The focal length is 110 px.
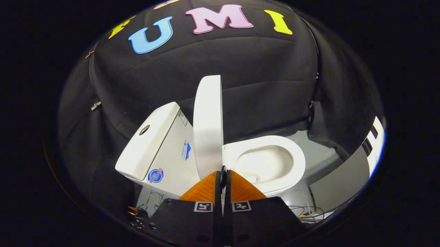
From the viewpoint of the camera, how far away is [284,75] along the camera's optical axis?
0.62m

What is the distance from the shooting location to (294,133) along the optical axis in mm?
966

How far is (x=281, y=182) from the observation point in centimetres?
35.1

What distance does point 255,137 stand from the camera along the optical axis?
0.98 m

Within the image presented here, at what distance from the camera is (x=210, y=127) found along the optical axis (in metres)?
0.13

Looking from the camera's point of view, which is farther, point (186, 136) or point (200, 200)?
point (186, 136)

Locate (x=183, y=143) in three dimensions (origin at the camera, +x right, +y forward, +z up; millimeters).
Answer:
(-149, 396, -65)

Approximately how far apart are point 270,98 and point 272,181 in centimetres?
63.2

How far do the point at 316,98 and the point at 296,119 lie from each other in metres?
0.33

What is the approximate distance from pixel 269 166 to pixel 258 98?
0.52 meters

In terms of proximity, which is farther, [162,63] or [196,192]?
[162,63]

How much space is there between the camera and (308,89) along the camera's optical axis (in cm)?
70.0

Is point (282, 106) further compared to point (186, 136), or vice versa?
point (282, 106)

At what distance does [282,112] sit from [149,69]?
1.03 metres

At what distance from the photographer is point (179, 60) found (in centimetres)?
49.1

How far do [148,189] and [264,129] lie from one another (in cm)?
128.3

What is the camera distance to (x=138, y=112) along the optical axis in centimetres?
65.7

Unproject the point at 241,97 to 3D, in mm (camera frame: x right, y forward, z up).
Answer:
(118, 711, 233)

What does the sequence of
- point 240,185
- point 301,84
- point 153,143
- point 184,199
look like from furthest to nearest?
point 301,84, point 153,143, point 240,185, point 184,199

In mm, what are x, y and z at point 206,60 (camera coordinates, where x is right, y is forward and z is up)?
(-92, 517, 436)

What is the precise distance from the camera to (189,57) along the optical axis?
0.49 m

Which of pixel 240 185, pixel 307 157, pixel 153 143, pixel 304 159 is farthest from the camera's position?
pixel 307 157

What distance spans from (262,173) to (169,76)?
33.43 inches
